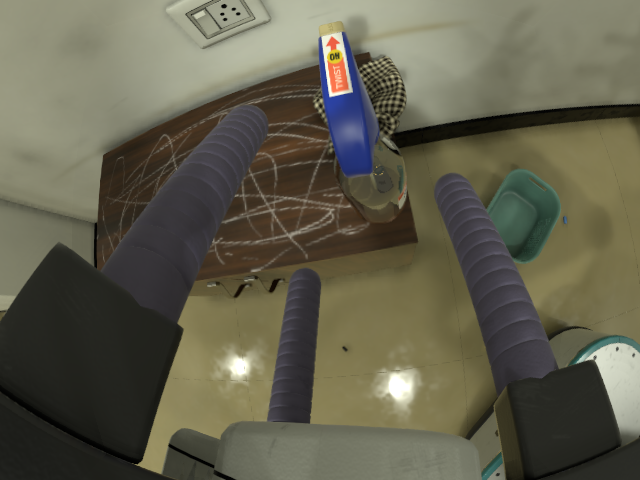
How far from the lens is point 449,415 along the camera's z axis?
26.80 inches

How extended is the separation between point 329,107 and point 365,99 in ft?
0.081

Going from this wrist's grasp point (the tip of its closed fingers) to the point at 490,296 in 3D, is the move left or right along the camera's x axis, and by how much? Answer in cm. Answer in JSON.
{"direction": "right", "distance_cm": 3.8}

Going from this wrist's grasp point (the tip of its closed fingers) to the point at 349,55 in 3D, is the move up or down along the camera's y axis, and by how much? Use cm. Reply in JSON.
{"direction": "up", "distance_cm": 9.4}

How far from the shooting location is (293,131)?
1.483ft

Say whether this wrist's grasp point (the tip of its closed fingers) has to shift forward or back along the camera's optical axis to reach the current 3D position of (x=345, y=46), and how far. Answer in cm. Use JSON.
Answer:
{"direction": "forward", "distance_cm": 3.2}

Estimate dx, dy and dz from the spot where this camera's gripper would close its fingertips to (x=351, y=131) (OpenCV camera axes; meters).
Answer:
(0.010, -0.043, 0.031)

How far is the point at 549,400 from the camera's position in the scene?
4.8 cm

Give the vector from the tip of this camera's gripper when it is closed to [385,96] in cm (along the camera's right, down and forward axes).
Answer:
(8.2, -17.8, 25.7)

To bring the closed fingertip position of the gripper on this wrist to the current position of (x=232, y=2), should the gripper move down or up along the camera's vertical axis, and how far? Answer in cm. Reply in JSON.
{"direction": "up", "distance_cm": 28.3}

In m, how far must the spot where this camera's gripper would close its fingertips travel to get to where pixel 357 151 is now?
0.050

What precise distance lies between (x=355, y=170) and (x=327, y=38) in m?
0.091

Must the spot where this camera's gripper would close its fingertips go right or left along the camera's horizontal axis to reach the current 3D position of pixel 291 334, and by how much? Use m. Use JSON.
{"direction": "left", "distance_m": 0.020}

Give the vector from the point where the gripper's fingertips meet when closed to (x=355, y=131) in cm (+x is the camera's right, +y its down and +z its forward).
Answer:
(1.3, -4.2, 3.1)

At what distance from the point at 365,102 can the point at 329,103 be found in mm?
22

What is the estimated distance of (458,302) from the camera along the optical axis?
0.723 metres

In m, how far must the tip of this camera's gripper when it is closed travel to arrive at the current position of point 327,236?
0.275

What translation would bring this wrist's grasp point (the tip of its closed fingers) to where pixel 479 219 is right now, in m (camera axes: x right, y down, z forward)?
(0.045, 0.012, -0.044)

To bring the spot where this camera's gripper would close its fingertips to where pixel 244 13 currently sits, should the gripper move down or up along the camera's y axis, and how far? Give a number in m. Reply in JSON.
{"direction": "up", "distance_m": 0.280}

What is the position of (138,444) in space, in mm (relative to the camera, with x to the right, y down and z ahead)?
(-23, 26, 30)
